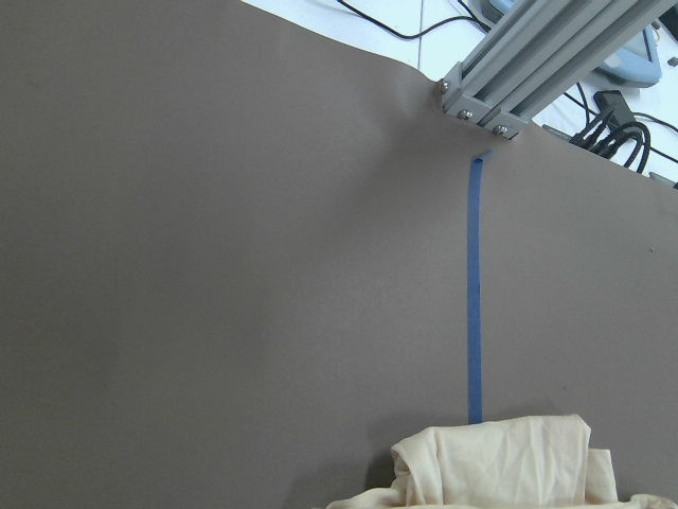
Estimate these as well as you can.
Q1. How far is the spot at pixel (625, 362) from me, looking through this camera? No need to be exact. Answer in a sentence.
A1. It's roughly 41 cm from the lens.

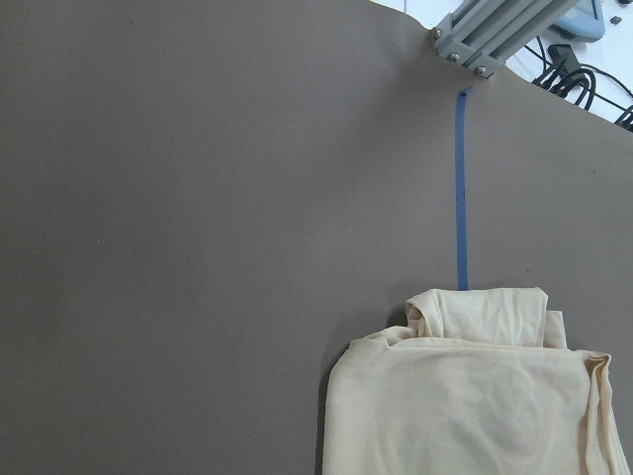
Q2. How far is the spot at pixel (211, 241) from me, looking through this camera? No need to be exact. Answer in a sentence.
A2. It's roughly 28 cm from the lens.

